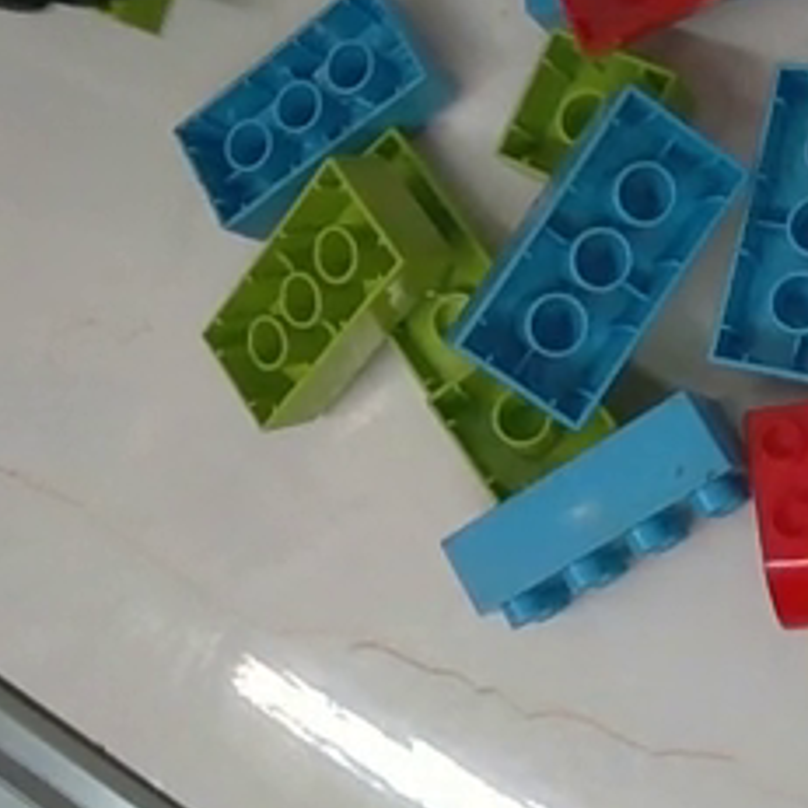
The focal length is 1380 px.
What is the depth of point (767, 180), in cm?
28.8
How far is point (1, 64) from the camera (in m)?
0.40
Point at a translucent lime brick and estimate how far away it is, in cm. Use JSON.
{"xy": [568, 75], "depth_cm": 31.0}
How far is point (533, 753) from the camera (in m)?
0.33
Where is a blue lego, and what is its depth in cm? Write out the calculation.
Pixel: (631, 498)
Opposite edges: (467, 593), (732, 437)
Apparent size = √((732 − 467)² + (593 − 437)²) = 308 px
Real size ≈ 6.5 cm
Distance = focal length × real size / apparent size = 1380 × 6.5 / 308 = 29.1 cm
